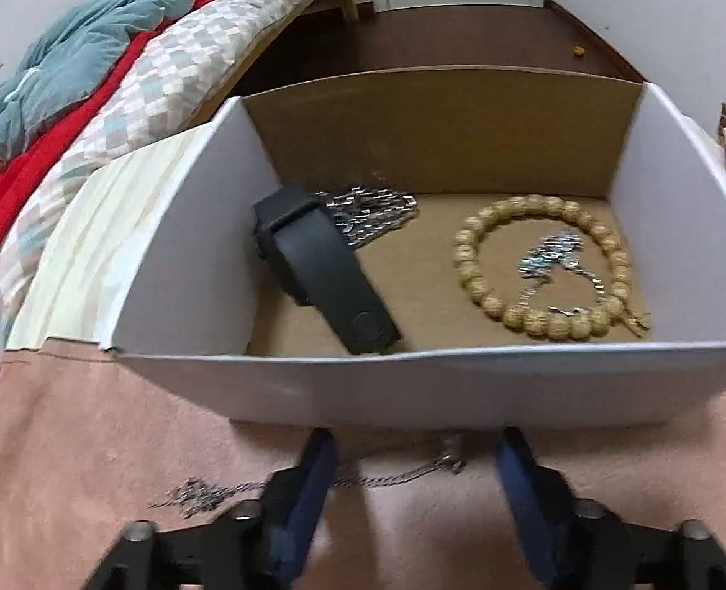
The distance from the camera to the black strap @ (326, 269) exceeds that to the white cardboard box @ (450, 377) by 0.045 meters.
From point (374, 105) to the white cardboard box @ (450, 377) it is 0.122 meters.
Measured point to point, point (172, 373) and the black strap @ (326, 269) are 0.056 meters apart.
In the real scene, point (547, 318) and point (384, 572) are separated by 0.111 meters, point to point.
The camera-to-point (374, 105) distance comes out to 0.147 meters.
